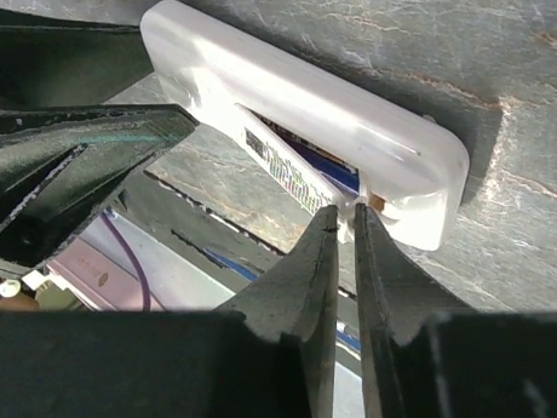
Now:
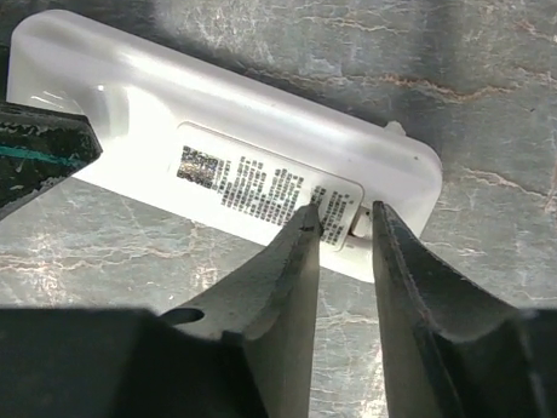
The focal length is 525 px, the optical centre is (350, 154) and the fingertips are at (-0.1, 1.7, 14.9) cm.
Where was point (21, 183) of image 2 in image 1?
[140, 154]
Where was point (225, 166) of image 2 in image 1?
[266, 145]
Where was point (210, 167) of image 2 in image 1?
[259, 143]
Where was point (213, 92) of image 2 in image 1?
[251, 81]
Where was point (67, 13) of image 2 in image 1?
[173, 4]
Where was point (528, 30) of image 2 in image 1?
[550, 44]
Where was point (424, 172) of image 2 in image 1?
[427, 168]
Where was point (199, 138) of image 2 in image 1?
[248, 121]
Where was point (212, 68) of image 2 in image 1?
[268, 53]
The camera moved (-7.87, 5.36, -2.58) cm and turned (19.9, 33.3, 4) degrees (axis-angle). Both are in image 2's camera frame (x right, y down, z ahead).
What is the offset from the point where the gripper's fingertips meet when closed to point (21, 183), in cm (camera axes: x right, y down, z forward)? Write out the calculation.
In image 1: (140, 154)
Lens distortion: small
With the camera's turn undone = (140, 154) rotated by (-19.9, -33.3, -4) degrees = (-456, 461)
Disparity in x = -456 - 21 = -477 px
Pixels from centre = -456 - 350 = -806 px
Depth = (focal length × move right - pixels from centre × move ahead) / disparity = (525 × (-7.87) - (-806) × (-2.58)) / (-477) = (-4131.75 - 2079.48) / (-477) = -6211.23 / (-477) = 13.0 cm
Right of the camera ≈ -8.3 cm
Down from the camera ≈ 0.7 cm
From the fingertips = (right, down, depth) - fingertips = (-8.3, 0.7, 13.0) - (-0.1, 1.7, 14.9) = (-8.2, -1.0, -1.9) cm
Between the fingers? no
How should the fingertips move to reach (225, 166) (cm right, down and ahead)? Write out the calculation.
In image 1: (266, 145)
Lens distortion: small
With the camera's turn undone = (266, 145) rotated by (-19.9, -33.3, -4) degrees = (-149, 395)
Disparity in x = -149 - 225 = -374 px
Pixels from centre = -149 - 350 = -499 px
Depth = (focal length × move right - pixels from centre × move ahead) / disparity = (525 × (-7.87) - (-499) × (-2.58)) / (-374) = (-4131.75 - 1287.42) / (-374) = -5419.17 / (-374) = 14.5 cm
Right of the camera = (x - centre x) × depth / focal length = (225 - 350) × 14.5 / 525 = -3.5 cm
Down from the camera = (y - centre y) × depth / focal length = (166 - 154) × 14.5 / 525 = 0.3 cm
From the fingertips = (right, down, depth) - fingertips = (-3.5, 0.3, 14.5) - (-0.1, 1.7, 14.9) = (-3.4, -1.4, -0.4) cm
Between the fingers? maybe
